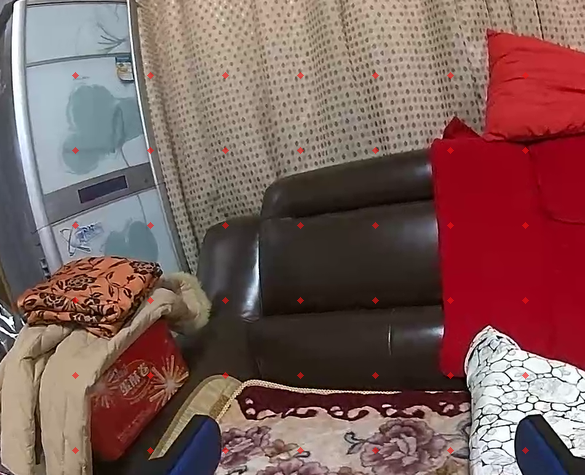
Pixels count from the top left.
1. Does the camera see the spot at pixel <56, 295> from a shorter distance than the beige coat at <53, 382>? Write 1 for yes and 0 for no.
0
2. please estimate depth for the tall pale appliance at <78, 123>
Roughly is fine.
0.96 m
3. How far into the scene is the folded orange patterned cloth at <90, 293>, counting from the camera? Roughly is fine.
0.61 m
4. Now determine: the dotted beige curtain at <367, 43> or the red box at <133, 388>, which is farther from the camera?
the dotted beige curtain
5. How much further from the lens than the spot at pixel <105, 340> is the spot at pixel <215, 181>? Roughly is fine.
0.64 m
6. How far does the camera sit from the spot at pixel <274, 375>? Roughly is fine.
0.83 m
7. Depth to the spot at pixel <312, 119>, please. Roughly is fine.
1.04 m
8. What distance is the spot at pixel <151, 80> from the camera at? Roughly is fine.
1.17 m
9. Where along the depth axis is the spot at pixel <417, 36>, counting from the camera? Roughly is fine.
0.89 m
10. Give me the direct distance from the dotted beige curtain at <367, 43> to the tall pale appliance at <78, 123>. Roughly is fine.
0.83 m
